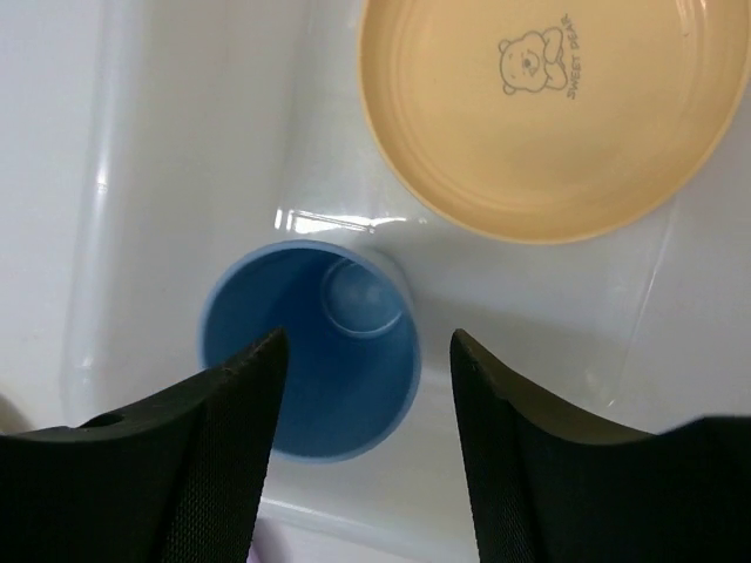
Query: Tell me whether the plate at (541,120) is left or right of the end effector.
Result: Right
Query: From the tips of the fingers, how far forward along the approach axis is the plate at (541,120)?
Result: 163 millimetres
